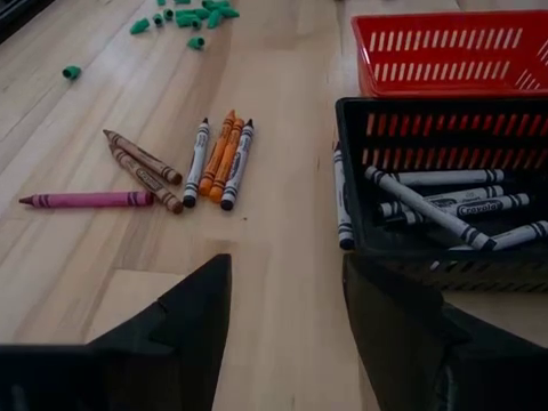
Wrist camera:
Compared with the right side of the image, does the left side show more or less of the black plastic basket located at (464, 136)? less
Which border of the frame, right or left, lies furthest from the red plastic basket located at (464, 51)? left
